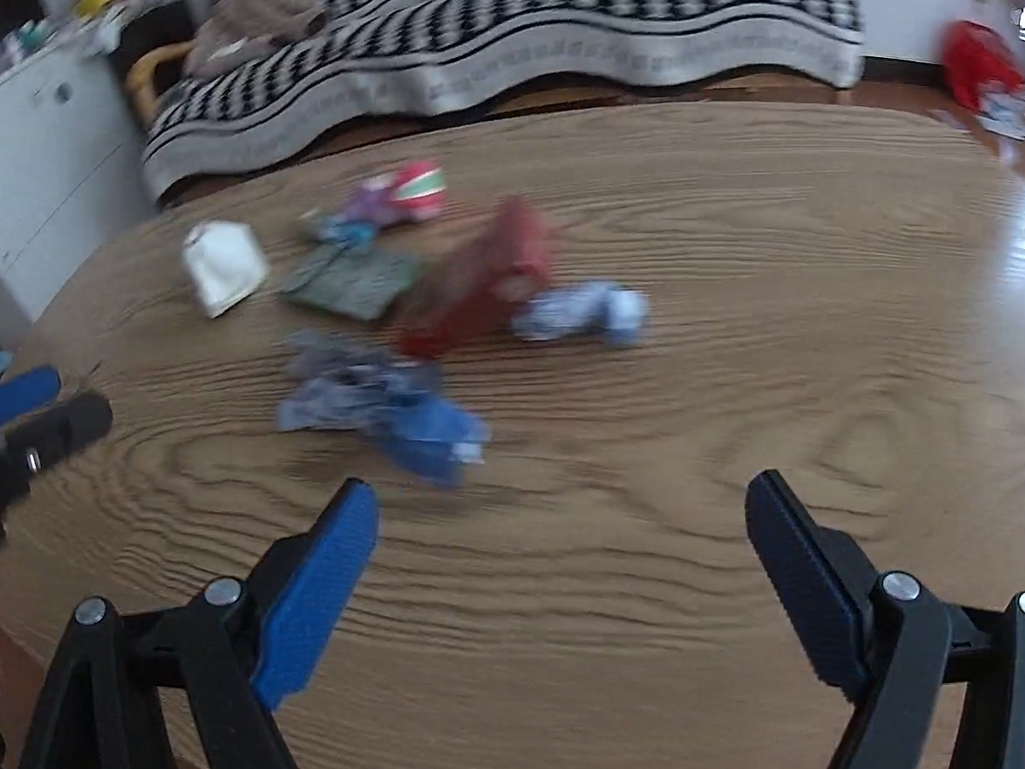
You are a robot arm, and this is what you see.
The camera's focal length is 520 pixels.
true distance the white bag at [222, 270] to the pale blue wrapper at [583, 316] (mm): 284
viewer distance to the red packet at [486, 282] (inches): 9.1
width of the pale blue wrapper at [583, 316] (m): 0.025
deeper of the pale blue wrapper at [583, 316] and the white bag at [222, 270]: white bag
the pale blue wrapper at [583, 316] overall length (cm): 6.3
